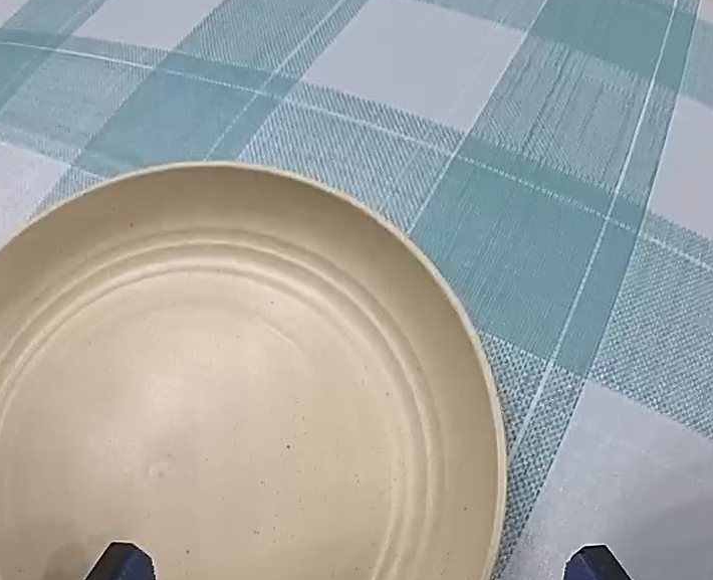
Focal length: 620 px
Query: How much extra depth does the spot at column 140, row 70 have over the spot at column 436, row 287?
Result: 4.0 in
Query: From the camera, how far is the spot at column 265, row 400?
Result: 7.4 in
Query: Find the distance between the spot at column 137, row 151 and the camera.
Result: 9.7 in
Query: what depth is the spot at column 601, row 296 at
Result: 7.8 in
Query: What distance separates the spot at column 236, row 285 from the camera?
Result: 8.2 in
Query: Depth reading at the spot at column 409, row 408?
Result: 6.9 in
